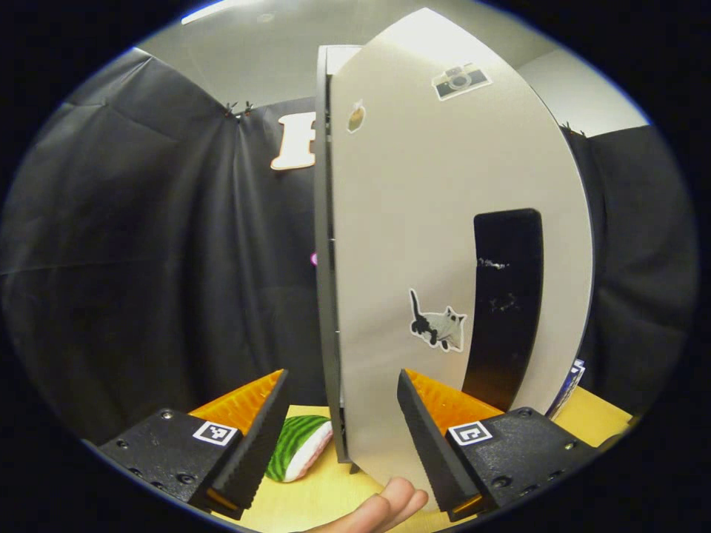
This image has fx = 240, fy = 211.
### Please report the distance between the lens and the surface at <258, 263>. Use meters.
About 0.611 meters

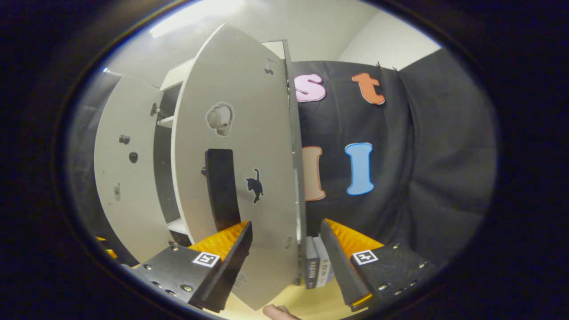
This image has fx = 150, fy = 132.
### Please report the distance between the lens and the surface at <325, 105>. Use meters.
About 0.694 meters

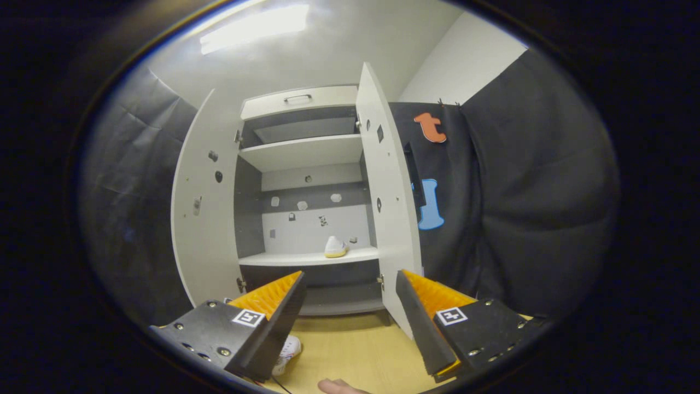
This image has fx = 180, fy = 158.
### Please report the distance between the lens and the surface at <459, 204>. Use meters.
About 0.851 meters

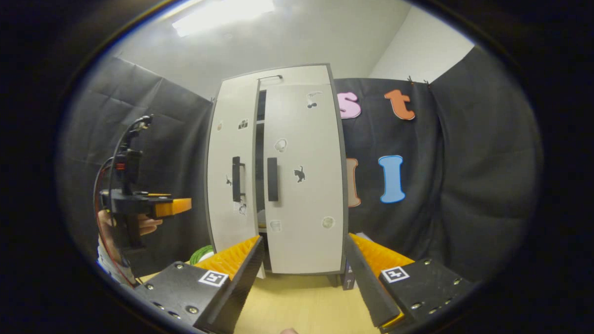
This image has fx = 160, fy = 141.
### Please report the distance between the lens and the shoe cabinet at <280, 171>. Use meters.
About 0.505 meters

